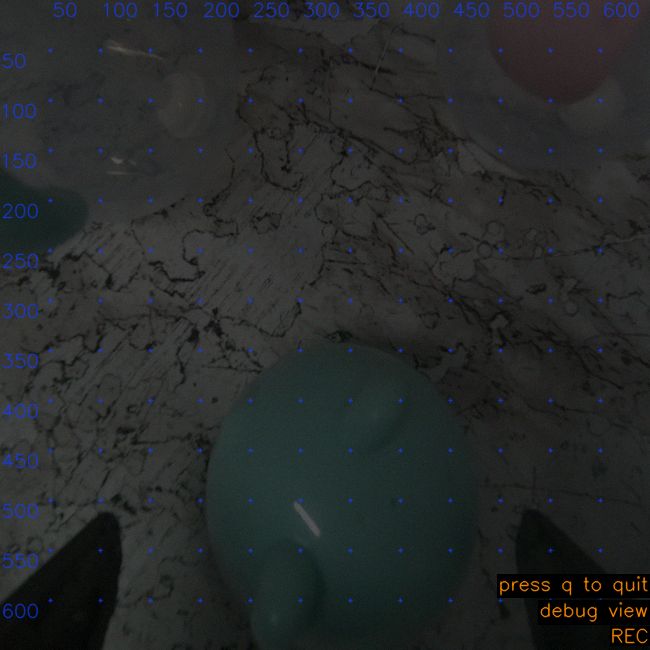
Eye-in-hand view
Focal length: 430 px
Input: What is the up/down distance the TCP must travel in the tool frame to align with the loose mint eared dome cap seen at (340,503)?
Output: Up 0.018 m.
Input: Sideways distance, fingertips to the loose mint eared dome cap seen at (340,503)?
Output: Right 0.003 m.
